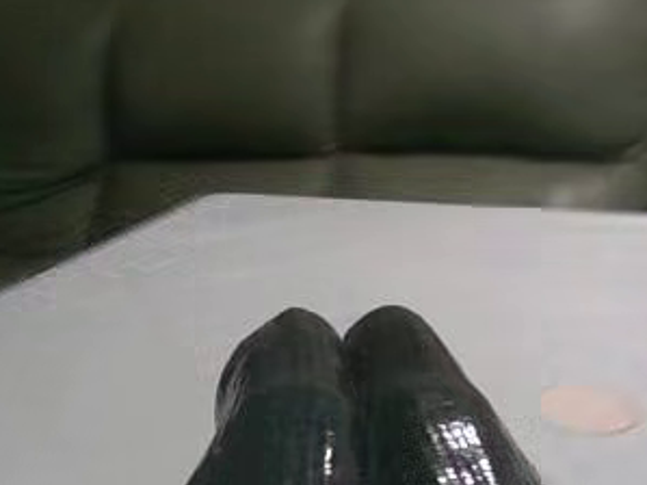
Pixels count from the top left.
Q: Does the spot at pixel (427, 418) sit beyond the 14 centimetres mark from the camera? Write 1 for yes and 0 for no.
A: 0
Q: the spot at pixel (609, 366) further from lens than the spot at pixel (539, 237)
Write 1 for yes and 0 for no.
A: 0
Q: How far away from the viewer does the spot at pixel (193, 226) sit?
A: about 81.6 centimetres
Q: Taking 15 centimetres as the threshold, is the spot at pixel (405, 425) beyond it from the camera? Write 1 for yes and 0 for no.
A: 0
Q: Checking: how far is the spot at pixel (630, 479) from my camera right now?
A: about 36.1 centimetres
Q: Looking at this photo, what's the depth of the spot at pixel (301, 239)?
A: about 78.6 centimetres
